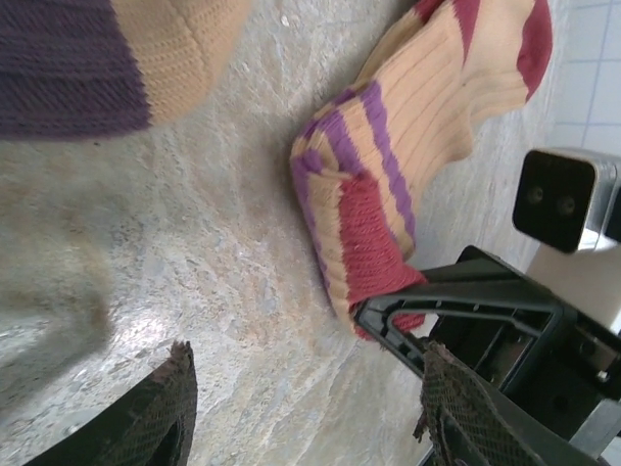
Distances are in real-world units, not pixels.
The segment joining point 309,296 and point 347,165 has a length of 6 centimeters.
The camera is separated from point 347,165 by 15 centimeters.
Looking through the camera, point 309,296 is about 16 centimeters away.
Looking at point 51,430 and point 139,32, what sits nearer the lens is point 139,32.
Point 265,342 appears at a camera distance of 15 centimeters.
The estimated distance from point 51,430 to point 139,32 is 9 centimeters.
